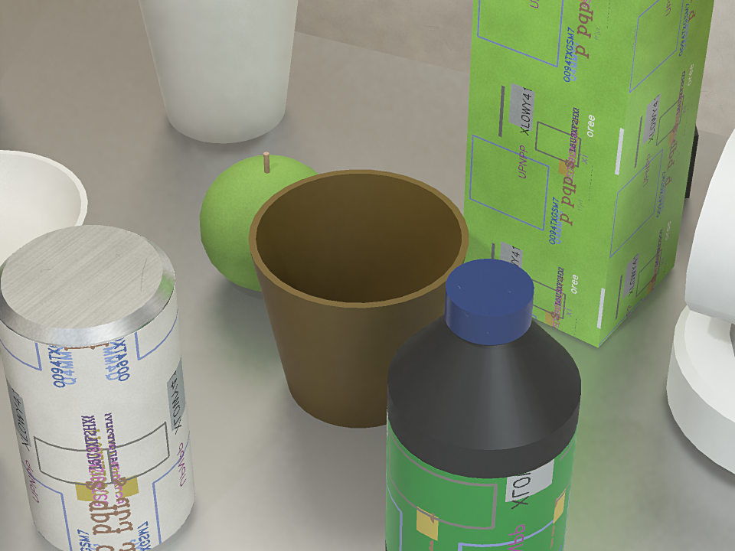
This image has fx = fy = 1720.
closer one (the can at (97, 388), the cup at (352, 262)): The can
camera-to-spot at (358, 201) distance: 74.1 centimeters
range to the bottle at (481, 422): 58.2 centimeters
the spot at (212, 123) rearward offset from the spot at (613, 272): 13.2 centimeters
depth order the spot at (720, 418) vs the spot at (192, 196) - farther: The spot at (192, 196)
